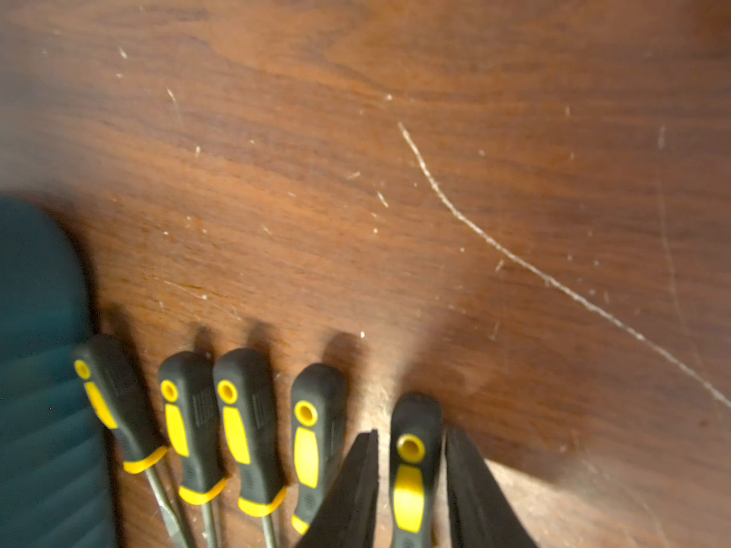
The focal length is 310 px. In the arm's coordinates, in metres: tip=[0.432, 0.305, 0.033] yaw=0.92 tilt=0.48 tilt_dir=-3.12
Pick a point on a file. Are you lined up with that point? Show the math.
File: pixel (408, 494)
Where the gripper would land: (411, 454)
Error right in the picture ≈ 0.001 m
Error up in the picture ≈ -0.011 m
Picture right, in the arm's axes = (cos(yaw), sin(yaw)) = (cos(0.92), sin(0.92)) = (0.606, 0.796)
Picture up, in the arm's axes = (-sin(yaw), cos(yaw)) = (-0.796, 0.606)
Move = error right × picture right + error up × picture up = 0.001 × (0.606, 0.796) + (-0.011) × (-0.796, 0.606) = (0.009, -0.006) m
Target = tip + move = (0.432, 0.305) + (0.009, -0.006) = (0.441, 0.299) m
Length of the move = √(0.009² + (-0.006)²) = 0.011 m
Lined up (within 0.02 m)? 0.011 < 0.02, so yes
